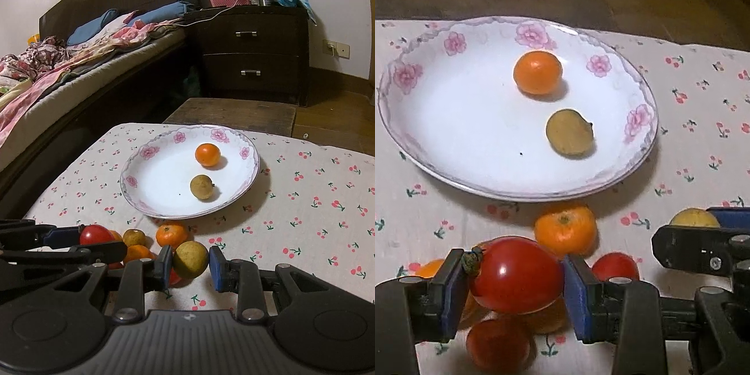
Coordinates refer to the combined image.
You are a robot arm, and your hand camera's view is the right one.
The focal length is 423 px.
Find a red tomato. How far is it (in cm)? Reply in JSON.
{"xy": [516, 274], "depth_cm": 13.8}
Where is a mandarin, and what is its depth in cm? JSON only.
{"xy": [565, 229], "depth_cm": 22.1}
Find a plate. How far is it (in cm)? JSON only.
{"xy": [417, 101], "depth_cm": 28.4}
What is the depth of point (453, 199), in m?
0.250
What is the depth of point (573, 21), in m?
0.426
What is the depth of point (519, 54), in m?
0.335
